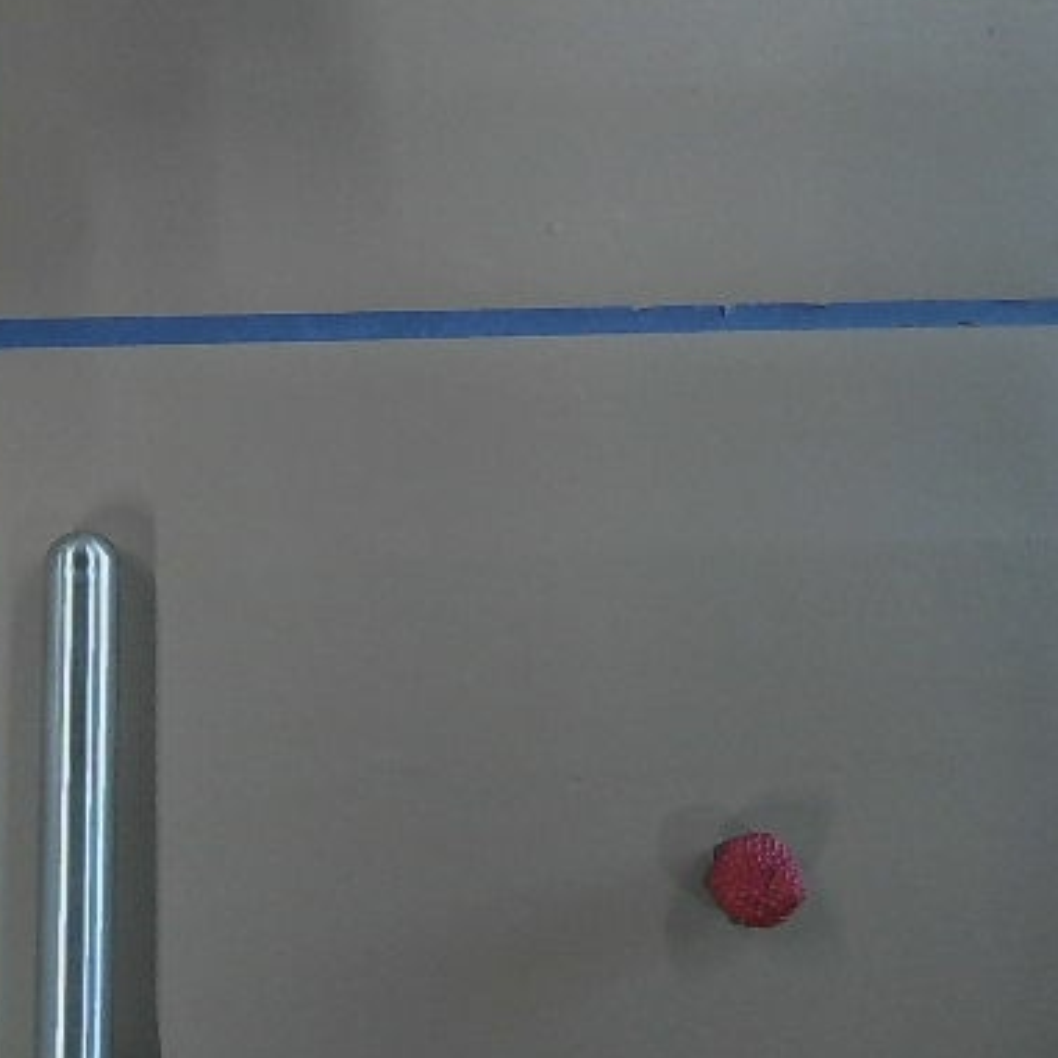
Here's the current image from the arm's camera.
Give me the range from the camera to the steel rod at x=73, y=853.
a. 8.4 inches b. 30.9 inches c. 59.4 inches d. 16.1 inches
d

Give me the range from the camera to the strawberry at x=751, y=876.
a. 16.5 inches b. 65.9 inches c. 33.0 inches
a

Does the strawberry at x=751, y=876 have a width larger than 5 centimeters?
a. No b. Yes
a

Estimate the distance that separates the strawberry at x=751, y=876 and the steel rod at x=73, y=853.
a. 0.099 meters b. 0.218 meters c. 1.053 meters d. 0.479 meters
b

